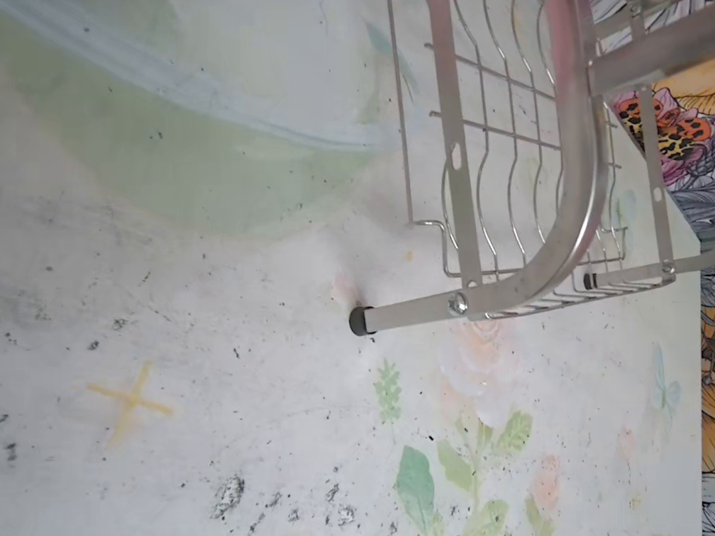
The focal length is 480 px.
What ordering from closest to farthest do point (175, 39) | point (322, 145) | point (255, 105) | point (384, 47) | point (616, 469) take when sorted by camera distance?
point (175, 39) < point (255, 105) < point (322, 145) < point (384, 47) < point (616, 469)

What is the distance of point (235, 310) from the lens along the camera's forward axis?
0.235 meters

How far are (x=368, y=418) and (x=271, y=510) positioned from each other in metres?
0.071

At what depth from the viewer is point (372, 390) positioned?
0.911 ft

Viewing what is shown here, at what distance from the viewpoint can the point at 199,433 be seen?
21.5 centimetres

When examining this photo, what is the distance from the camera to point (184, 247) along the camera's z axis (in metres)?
0.224

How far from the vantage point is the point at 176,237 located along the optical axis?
8.77 inches

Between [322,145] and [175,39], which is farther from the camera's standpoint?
[322,145]

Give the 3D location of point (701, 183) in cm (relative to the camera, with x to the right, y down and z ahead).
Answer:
(54.8, -12.5, 71.2)

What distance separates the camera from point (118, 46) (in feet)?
0.722

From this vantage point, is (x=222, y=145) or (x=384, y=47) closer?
(x=222, y=145)

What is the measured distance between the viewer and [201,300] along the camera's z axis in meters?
0.225

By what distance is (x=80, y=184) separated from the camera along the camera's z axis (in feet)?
0.665

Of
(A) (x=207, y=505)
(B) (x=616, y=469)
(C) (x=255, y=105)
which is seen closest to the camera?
(A) (x=207, y=505)

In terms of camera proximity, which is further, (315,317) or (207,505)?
(315,317)

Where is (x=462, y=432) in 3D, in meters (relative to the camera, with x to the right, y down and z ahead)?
(0.075, 0.108, 0.324)

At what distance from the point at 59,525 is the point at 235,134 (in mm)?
170

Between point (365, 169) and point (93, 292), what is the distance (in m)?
0.161

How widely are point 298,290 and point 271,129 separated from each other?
0.080 m

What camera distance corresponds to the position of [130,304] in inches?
8.14

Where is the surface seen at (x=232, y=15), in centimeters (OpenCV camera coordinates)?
(-6.1, -11.8, 25.7)

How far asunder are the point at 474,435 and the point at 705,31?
0.266m

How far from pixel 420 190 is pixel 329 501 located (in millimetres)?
192
